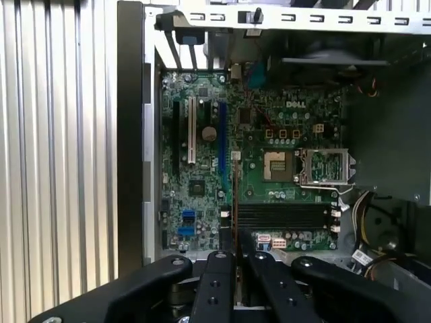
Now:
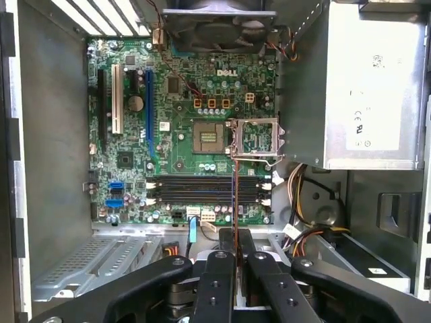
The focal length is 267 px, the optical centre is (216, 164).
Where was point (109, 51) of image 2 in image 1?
[183, 83]
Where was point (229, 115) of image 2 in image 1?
[297, 144]
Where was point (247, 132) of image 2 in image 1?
[314, 160]
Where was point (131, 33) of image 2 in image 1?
[206, 67]
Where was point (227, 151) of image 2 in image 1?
[295, 179]
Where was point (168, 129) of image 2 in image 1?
[239, 158]
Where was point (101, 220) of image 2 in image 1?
[171, 248]
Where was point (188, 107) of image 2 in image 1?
[258, 137]
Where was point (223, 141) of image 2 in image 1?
[292, 170]
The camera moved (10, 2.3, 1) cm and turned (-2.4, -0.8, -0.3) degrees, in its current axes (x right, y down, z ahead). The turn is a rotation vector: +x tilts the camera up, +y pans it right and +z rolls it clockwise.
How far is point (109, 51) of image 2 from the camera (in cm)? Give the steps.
Match in image 1: (183, 83)
Lens distortion: small
Without the rotation = (183, 83) rotated by (2.4, 0.8, 0.3) degrees = (187, 71)
Parallax in x = 187 - 109 = 78 px
Pixels from centre = 187 - 216 = -29 px
Depth = (focal length * move right - pixels from centre * move ahead) / parallax = (267 * 10 - (-29) * 1) / 78 = (2670 - (-29)) / 78 = 2699 / 78 = 34.6 cm
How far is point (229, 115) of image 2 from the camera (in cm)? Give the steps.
Match in image 1: (297, 144)
Lens distortion: small
Without the rotation = (297, 144) rotated by (2.4, 0.8, 0.3) degrees = (302, 133)
Parallax in x = 302 - 229 = 73 px
Pixels from centre = 302 - 216 = 86 px
Depth = (focal length * move right - pixels from centre * move ahead) / parallax = (267 * 10 - 86 * 1) / 73 = (2670 - 86) / 73 = 2584 / 73 = 35.4 cm
